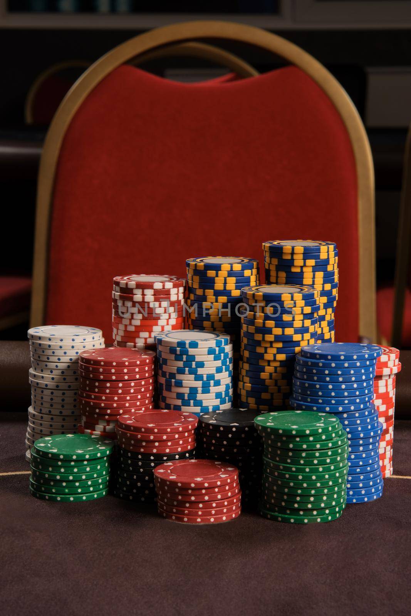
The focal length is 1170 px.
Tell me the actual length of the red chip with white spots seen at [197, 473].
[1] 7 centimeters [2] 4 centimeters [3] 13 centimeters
2
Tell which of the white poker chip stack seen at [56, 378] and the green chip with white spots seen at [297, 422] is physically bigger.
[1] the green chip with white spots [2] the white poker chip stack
2
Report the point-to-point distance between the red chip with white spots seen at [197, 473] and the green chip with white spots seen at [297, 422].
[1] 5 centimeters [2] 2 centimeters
1
